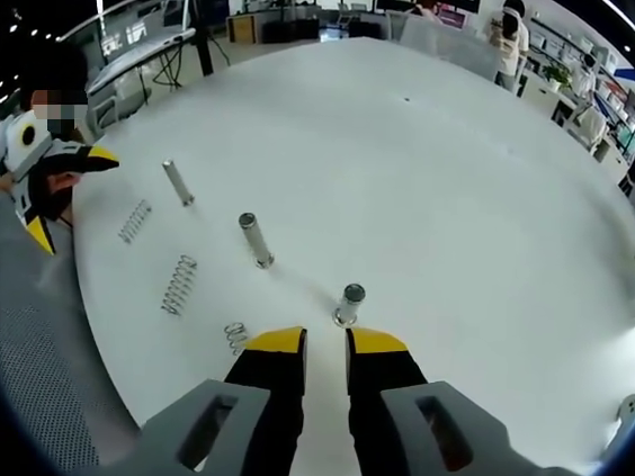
1. From where the camera is, is the spot at pixel x=503, y=317 the more distant one compared to the spot at pixel x=199, y=131? (yes/no)
no
2. The spot at pixel x=395, y=243 and the spot at pixel x=163, y=236: distance? Tell me briefly.
About 0.228 m.
3. How far into the scene is the spot at pixel x=395, y=243, counting from the camera? Tell me briefly.
0.207 m or so.
4. How do the spot at pixel x=502, y=356 and the spot at pixel x=293, y=68 compare, which is closer to the camera? Tell me briefly.
The spot at pixel x=502, y=356, I think.
